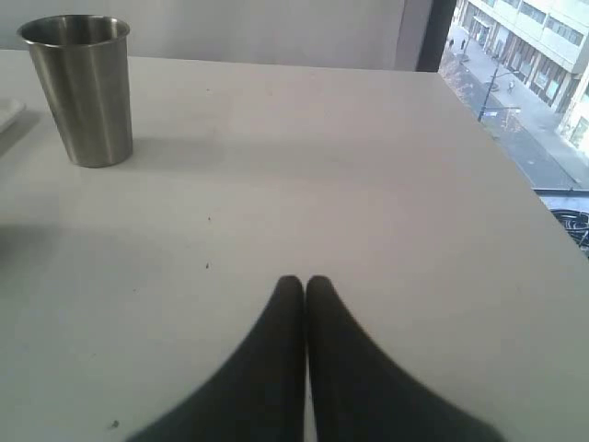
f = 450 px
**Is the spot at pixel x=35, y=388 in excess of 0.4 m from the lens? Answer yes or no.**
No.

**Is the spot at pixel x=84, y=145 in excess of 0.9 m from the lens? Answer yes or no.**
No.

**Is the spot at pixel x=452, y=391 in excess of 0.6 m from the lens? Answer yes or no.**
No.

**Is the spot at pixel x=539, y=204 in excess of 0.2 m from the lens? Answer yes or no.**
Yes.

**Is the spot at pixel x=579, y=103 in excess of 0.9 m from the lens? Answer yes or no.**
Yes.

**Is the spot at pixel x=527, y=148 in excess of 0.85 m from the lens? Answer yes or no.**
Yes.

